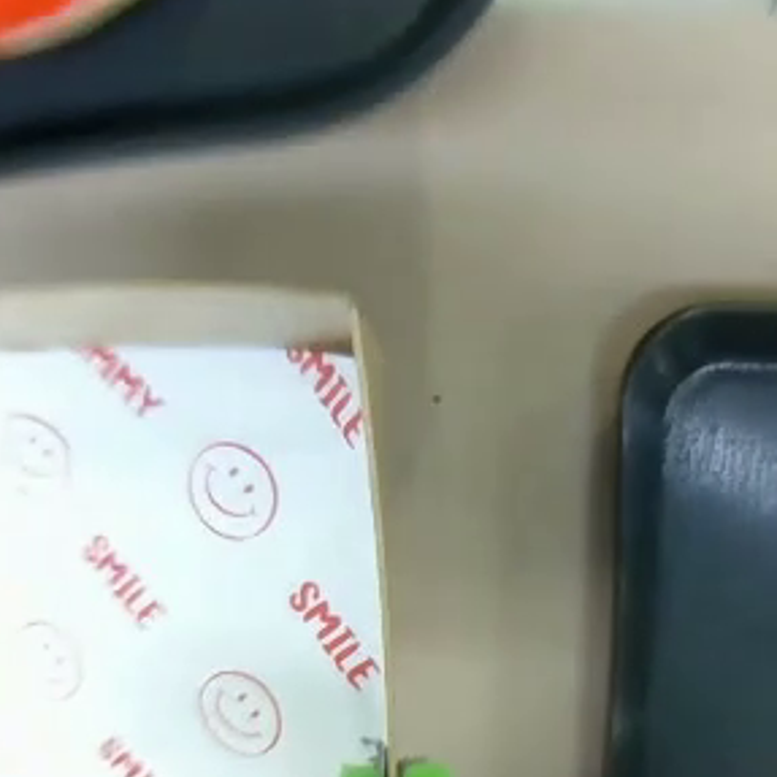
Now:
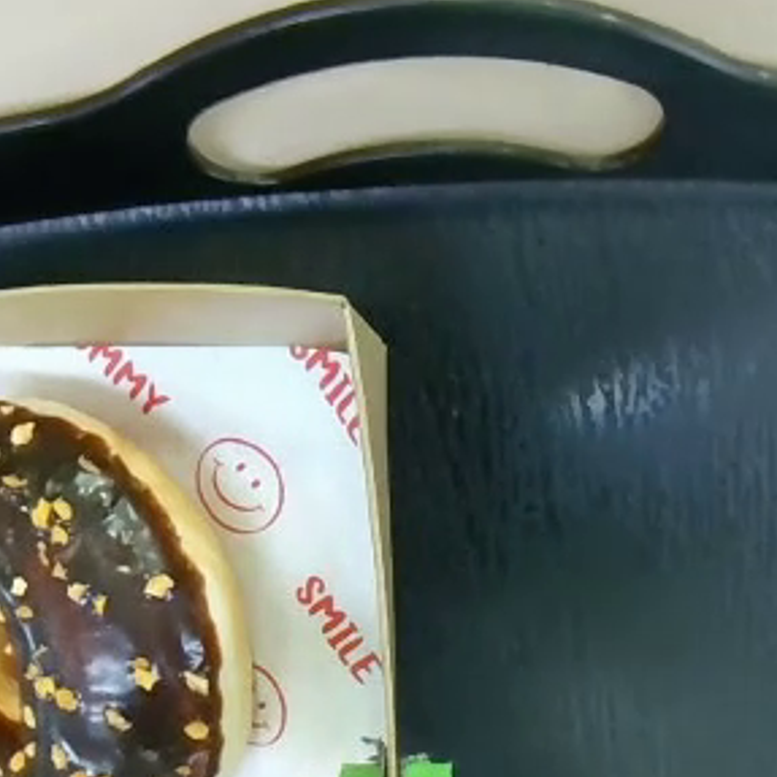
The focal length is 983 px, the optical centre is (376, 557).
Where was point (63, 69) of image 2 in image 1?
out of view
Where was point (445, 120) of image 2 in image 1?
out of view
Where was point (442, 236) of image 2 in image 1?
out of view
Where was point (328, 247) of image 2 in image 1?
out of view
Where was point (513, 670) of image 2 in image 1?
out of view
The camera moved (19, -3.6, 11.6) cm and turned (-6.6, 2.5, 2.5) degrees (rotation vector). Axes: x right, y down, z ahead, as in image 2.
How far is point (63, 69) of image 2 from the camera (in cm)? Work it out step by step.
In image 1: out of view, so can't triangulate
Estimated depth ~ 17.7 cm
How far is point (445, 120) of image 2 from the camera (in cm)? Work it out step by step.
In image 1: out of view, so can't triangulate
Estimated depth ~ 17.1 cm
